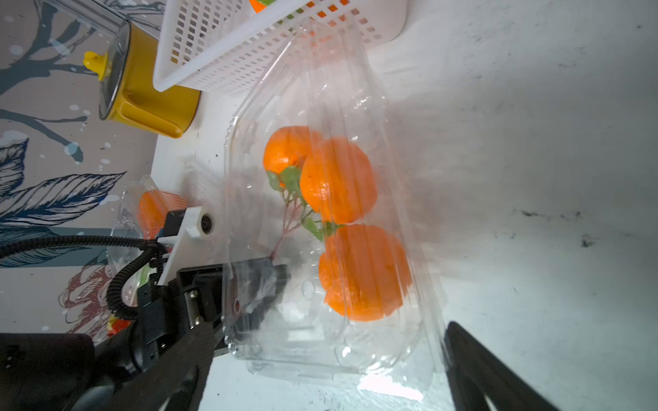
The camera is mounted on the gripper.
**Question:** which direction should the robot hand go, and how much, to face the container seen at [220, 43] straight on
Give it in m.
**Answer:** Move 0.097 m left and 0.115 m up.

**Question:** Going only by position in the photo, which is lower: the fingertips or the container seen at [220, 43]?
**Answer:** In the photo, the fingertips appear lower than the container seen at [220, 43].

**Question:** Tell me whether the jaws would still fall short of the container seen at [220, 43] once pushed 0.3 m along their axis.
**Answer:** nope

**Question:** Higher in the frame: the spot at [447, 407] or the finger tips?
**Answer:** The finger tips are higher in the frame.

